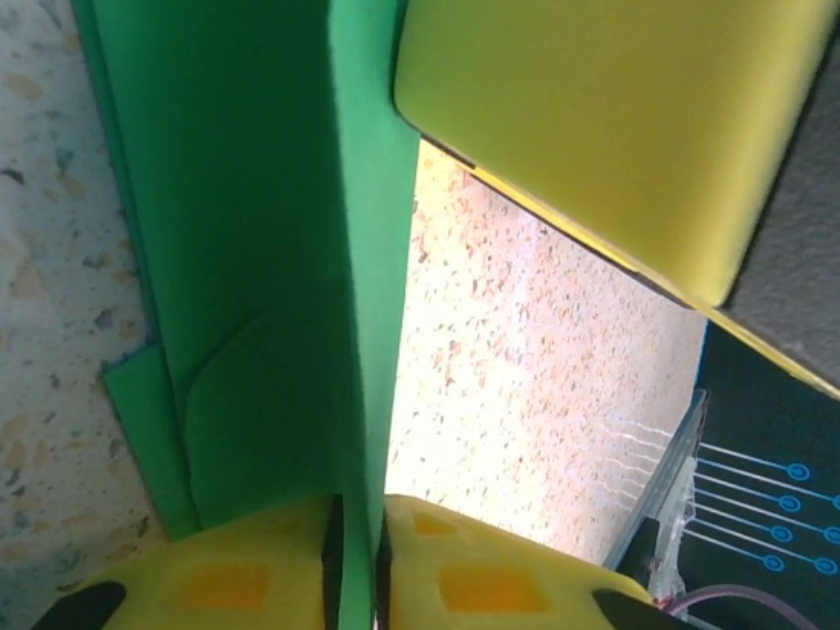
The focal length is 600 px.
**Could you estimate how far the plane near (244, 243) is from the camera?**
7.6 cm from the camera.

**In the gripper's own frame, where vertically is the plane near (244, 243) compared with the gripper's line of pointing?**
Move 4.5 cm up.

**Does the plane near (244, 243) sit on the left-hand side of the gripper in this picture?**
yep

